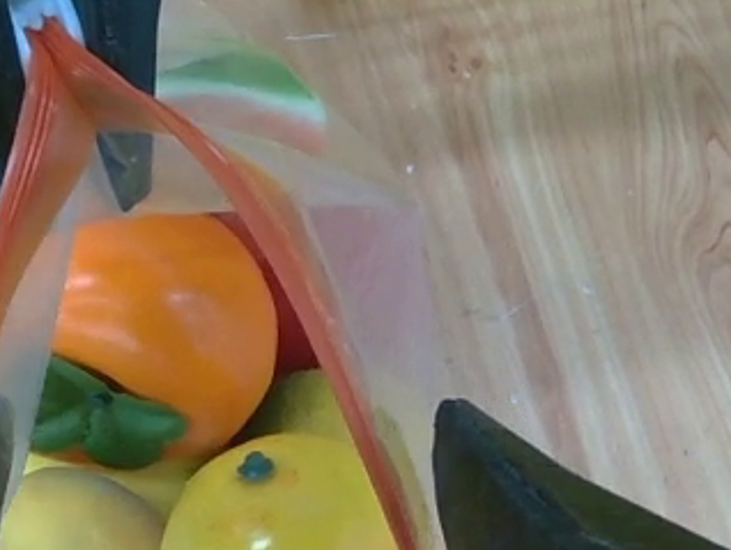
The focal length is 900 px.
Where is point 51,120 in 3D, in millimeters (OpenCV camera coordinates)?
(-39, -19, 107)

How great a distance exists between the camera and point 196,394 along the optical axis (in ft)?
0.664

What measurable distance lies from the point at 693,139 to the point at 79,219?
13.28 inches

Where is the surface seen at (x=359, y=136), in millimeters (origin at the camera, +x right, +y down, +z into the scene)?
(-3, -57, 378)

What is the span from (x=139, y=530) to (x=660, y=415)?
25.2cm

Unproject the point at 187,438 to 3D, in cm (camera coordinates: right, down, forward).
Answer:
(-4.2, 3.8, 20.6)

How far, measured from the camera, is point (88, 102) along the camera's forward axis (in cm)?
11.3

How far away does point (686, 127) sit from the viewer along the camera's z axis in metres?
0.412

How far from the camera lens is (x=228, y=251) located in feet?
0.689

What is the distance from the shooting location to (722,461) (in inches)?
14.96

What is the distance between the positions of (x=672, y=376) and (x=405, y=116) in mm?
154

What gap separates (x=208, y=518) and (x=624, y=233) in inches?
10.71

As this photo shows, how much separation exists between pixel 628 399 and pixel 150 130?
0.983ft

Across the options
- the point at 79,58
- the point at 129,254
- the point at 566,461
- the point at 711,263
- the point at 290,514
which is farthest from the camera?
the point at 711,263

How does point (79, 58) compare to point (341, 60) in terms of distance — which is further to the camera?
point (341, 60)

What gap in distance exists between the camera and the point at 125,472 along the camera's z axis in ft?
0.676

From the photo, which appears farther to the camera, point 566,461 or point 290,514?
point 566,461

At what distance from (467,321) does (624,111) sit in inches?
4.73

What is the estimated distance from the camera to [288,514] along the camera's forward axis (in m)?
0.166

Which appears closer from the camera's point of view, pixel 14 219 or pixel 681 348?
pixel 14 219

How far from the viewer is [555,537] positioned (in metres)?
0.092

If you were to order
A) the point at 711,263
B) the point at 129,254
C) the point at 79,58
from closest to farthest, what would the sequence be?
1. the point at 79,58
2. the point at 129,254
3. the point at 711,263

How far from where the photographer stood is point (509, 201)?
38.6 cm
